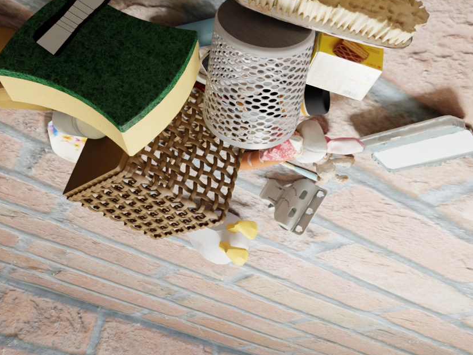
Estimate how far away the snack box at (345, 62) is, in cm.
82.1
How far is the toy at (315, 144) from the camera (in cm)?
95.2
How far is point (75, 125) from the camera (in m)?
0.979
